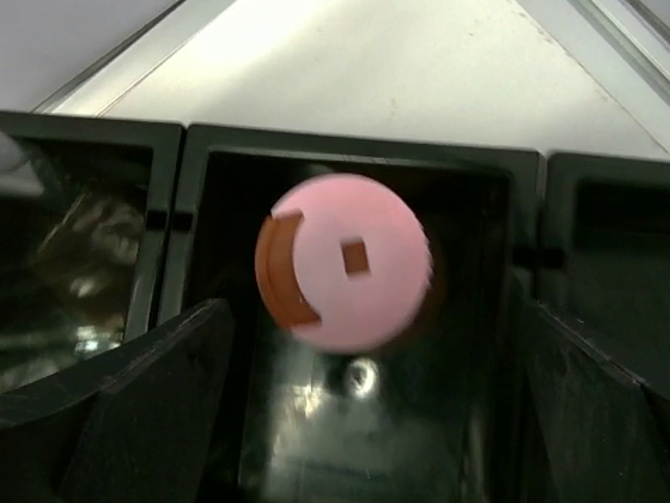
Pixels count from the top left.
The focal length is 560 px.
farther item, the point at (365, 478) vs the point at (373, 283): the point at (365, 478)
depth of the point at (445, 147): 178 mm
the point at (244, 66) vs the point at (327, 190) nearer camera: the point at (327, 190)
